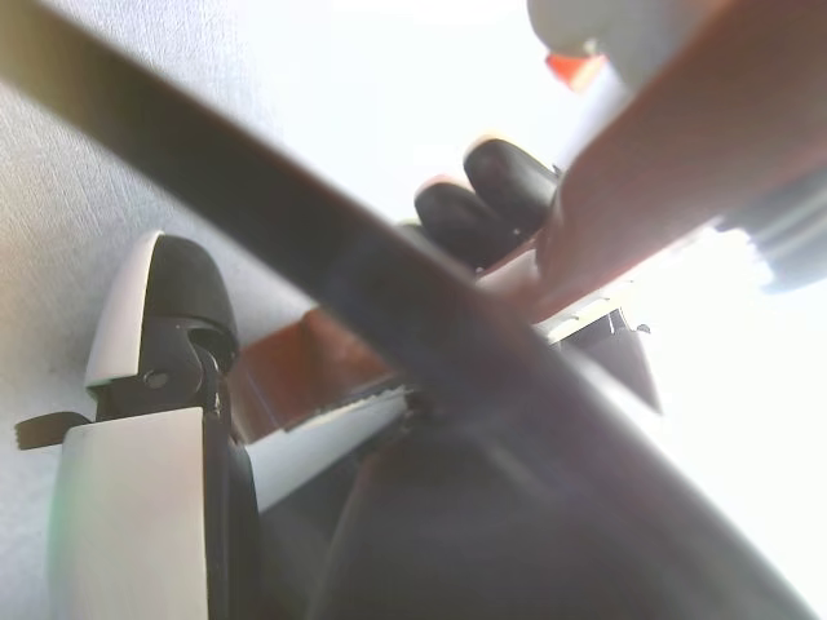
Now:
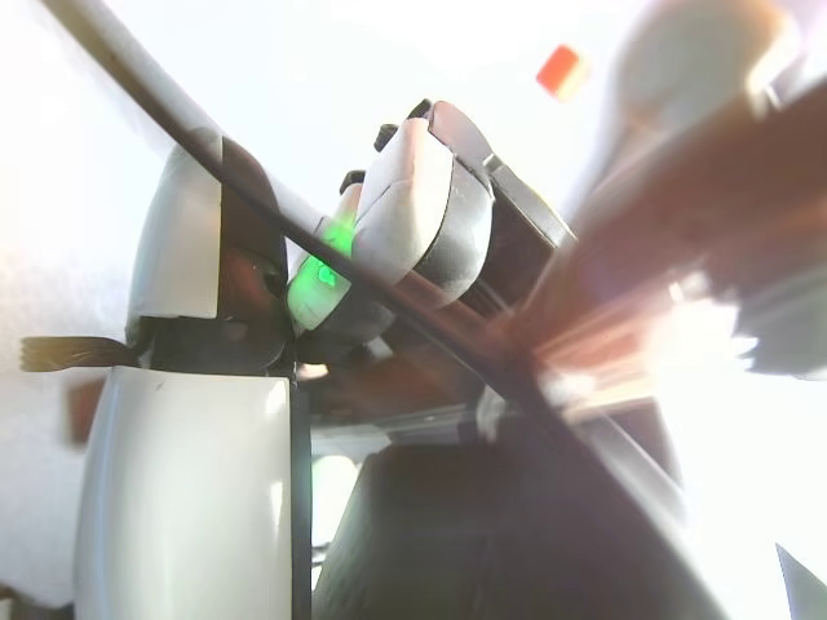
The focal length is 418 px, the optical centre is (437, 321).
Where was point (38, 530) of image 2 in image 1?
out of view
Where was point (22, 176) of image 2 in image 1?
out of view
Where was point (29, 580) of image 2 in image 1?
out of view
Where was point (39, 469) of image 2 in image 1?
out of view
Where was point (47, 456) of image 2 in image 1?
out of view
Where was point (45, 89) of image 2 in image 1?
out of view
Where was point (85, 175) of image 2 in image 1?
out of view
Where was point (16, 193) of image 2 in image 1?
out of view
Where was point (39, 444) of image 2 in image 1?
out of view
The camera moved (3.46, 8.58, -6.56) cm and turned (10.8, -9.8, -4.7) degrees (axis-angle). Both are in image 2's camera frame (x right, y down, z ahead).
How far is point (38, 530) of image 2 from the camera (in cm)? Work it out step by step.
Match in image 1: out of view, so can't triangulate
Estimated depth ~ 33.8 cm
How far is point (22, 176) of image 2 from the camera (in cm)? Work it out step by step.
Match in image 1: out of view, so can't triangulate
Estimated depth ~ 18.1 cm
